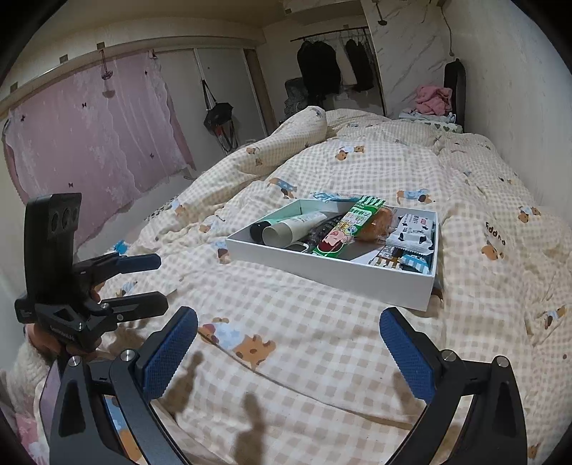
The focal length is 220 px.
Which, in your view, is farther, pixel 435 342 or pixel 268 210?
pixel 268 210

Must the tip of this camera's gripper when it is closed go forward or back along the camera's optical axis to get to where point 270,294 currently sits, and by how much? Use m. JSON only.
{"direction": "forward", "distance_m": 0.074}

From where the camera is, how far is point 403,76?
52.93 inches

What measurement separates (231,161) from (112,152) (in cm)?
120.6

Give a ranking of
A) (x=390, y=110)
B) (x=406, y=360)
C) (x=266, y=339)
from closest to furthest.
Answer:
(x=406, y=360), (x=266, y=339), (x=390, y=110)

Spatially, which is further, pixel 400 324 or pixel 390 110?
pixel 390 110

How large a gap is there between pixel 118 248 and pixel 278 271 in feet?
3.22

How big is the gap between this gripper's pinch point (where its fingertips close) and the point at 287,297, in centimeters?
7.1

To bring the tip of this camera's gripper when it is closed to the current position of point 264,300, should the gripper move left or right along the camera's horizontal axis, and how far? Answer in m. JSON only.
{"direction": "left", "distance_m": 0.024}

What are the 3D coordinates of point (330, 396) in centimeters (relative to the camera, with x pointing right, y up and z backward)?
(2.8, -10.3, -12.3)

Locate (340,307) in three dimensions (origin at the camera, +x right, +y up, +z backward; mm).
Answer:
(45, -54, -182)

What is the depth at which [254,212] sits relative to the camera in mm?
427

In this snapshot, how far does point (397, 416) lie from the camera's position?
0.10 m

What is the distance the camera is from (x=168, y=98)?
1317 millimetres

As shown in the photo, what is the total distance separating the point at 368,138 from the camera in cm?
71.2

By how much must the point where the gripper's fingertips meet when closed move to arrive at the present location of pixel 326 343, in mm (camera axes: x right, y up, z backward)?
(29, -41, -31)

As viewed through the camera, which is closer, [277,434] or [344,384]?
[277,434]

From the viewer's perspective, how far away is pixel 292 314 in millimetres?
182

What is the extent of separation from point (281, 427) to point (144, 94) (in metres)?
1.97

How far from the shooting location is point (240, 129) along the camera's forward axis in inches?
85.02

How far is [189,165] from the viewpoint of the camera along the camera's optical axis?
1.67 m

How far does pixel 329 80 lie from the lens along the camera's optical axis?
74.97 inches

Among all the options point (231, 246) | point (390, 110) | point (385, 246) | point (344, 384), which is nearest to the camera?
point (344, 384)

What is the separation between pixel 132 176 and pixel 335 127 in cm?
139.9

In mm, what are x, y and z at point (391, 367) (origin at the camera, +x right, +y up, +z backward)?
(76, -90, -132)

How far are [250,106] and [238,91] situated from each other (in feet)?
0.87

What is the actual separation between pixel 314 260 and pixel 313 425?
0.15m
